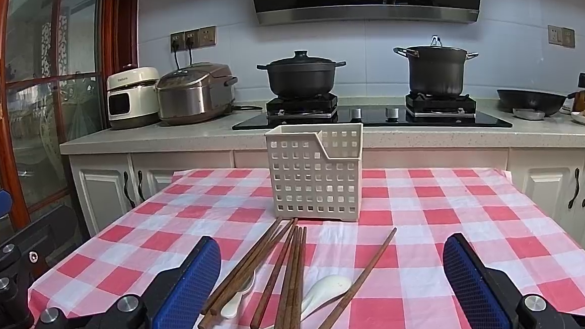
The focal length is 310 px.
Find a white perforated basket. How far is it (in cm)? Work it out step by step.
Pixel: (315, 162)
Endpoints: (270, 172), (361, 172)
Size in the image = 361 − 270 = 91 px
Real size ≈ 14.3 cm
Depth = focal length × real size / size in the image = 310 × 14.3 / 91 = 48.7 cm
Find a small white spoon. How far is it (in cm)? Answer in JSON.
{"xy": [228, 312], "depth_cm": 28.6}
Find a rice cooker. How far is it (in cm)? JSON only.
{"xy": [130, 89], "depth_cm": 100.8}
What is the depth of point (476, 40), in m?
1.185
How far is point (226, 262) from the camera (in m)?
0.385
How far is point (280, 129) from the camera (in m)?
0.535
